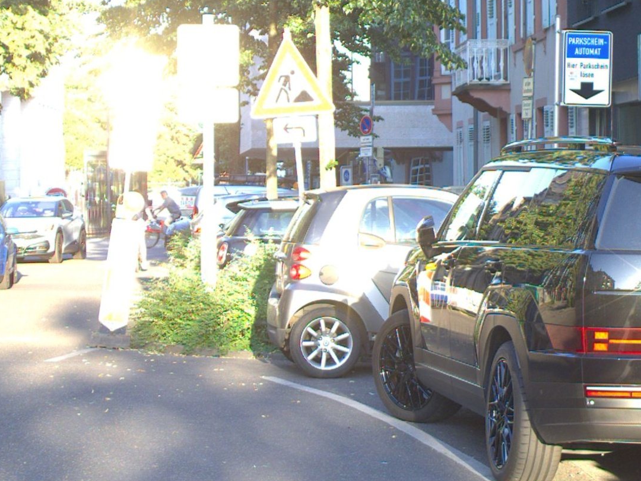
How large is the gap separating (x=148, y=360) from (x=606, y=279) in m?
9.62

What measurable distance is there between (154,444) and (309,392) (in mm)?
3230

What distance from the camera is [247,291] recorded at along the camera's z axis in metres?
20.0

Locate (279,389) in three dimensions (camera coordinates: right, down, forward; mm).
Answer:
(-308, 1119, 15402)

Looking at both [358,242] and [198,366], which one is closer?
[358,242]

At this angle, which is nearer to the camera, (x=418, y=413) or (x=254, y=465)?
(x=254, y=465)

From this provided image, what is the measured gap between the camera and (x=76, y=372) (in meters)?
16.9

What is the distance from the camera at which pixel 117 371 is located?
55.4ft

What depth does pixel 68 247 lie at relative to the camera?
158 feet

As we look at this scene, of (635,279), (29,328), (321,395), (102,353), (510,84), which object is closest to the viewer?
(635,279)

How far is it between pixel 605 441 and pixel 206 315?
1066 centimetres

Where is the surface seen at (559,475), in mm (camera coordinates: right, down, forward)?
(1169, 1140, 9941)

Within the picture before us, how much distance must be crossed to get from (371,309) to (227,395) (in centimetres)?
195

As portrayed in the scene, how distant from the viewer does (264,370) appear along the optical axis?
1711 centimetres

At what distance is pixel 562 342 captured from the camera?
31.4 feet

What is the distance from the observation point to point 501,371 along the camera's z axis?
1050 cm

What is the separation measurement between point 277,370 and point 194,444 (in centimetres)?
524

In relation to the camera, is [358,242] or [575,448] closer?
[575,448]

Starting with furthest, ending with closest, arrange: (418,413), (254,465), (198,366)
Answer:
1. (198,366)
2. (418,413)
3. (254,465)

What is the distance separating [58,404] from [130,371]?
277 cm

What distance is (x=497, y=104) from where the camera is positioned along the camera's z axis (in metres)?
44.9

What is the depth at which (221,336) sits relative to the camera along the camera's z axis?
755 inches

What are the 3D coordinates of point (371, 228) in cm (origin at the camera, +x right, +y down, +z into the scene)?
(41, -9, 1636)
